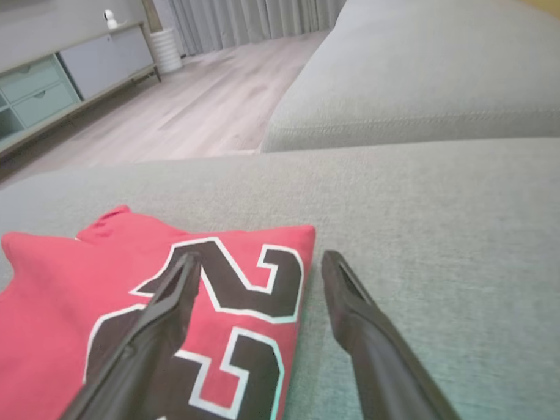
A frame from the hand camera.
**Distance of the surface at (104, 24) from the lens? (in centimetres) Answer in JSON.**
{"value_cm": 252}

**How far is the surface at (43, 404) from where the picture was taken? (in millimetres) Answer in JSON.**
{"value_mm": 108}

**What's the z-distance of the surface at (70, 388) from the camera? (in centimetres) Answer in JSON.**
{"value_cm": 11}

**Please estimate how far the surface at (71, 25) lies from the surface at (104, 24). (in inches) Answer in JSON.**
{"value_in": 14}

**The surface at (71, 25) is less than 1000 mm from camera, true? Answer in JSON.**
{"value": false}

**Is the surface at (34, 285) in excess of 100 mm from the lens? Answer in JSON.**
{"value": true}

